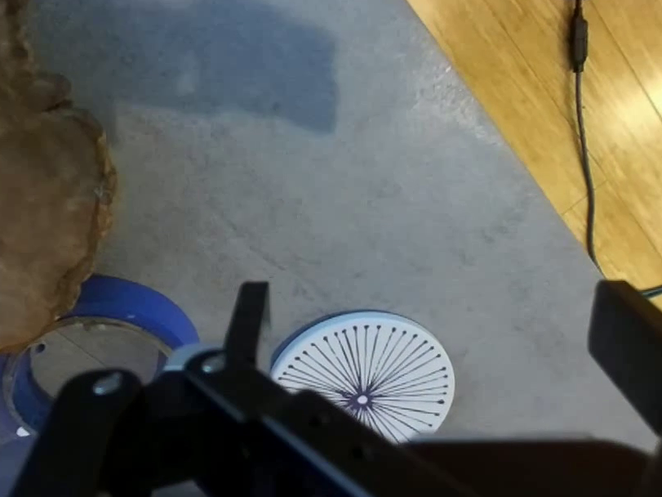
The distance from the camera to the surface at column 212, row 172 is 26 centimeters.
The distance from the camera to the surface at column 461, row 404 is 34 centimeters.
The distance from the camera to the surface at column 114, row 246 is 27 centimeters.
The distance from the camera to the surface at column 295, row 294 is 30 centimeters.
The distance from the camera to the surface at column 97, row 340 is 29 centimeters.
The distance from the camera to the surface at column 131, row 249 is 28 centimeters.
